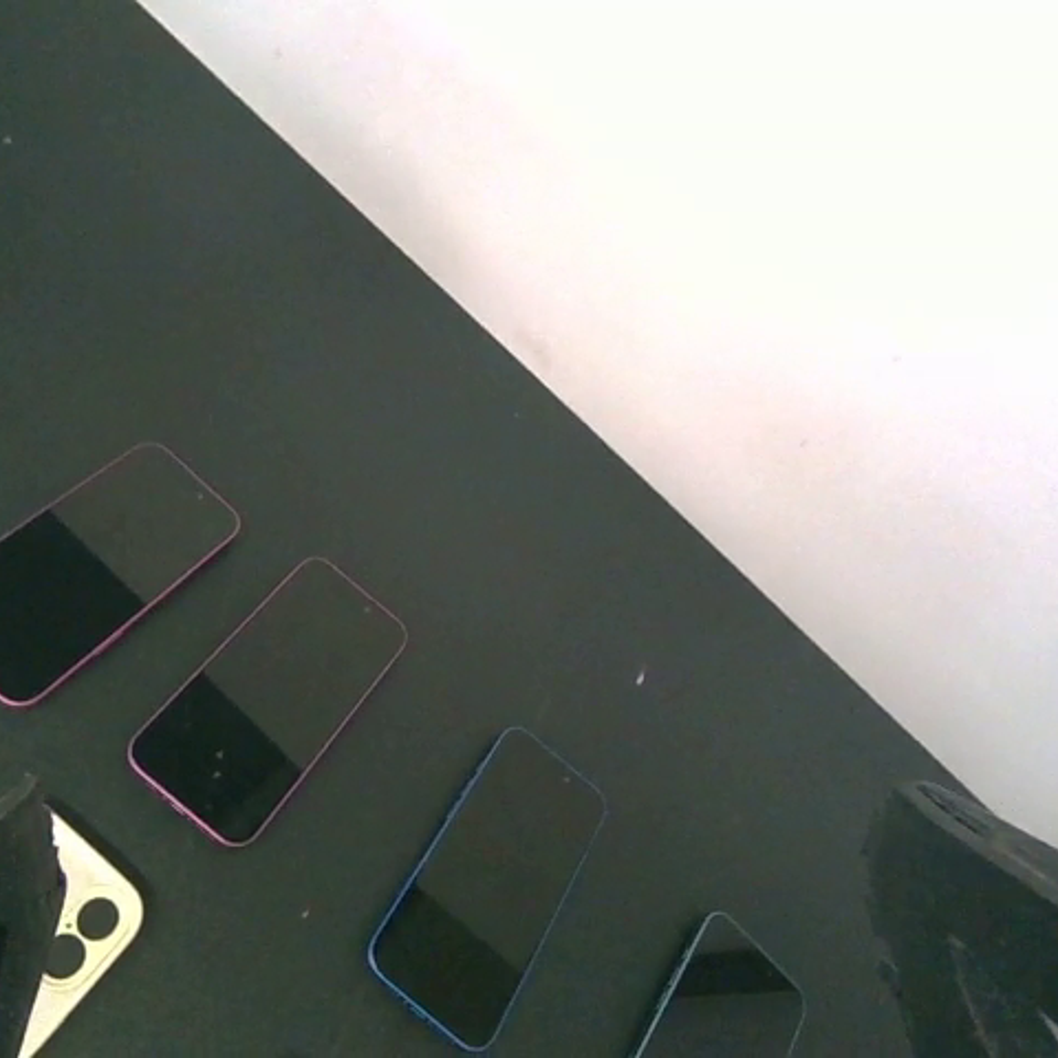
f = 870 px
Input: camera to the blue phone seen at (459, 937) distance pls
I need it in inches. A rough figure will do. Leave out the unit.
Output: 16
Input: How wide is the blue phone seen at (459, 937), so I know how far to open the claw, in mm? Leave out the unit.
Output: 73
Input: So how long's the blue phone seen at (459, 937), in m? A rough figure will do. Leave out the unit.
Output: 0.15
